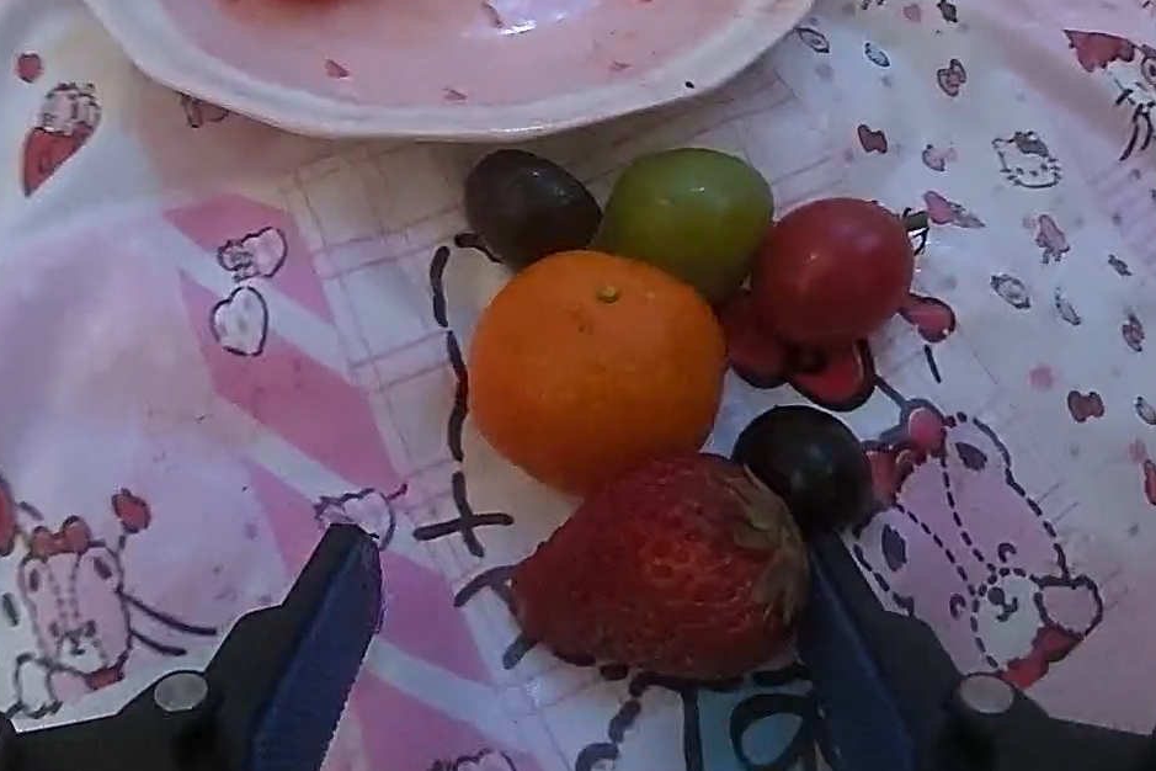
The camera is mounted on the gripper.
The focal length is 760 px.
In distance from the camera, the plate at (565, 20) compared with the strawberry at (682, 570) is farther.
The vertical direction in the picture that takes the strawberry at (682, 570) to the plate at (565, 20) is up.
